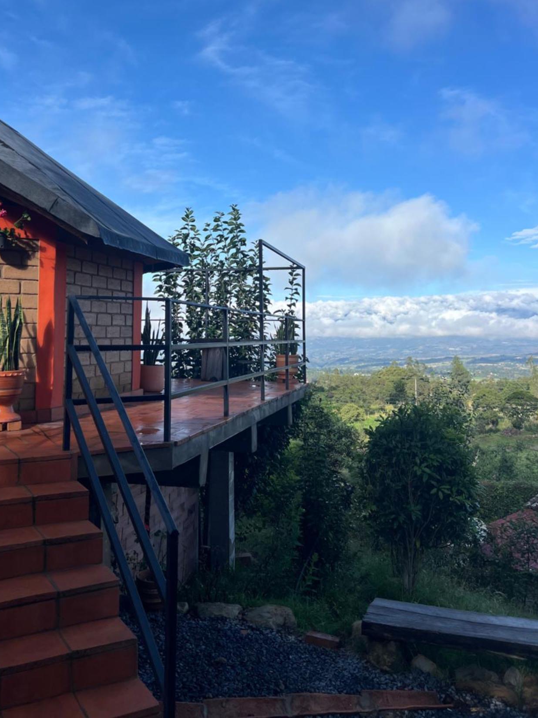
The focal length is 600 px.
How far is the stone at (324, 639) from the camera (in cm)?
606.2
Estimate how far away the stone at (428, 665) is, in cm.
559.0
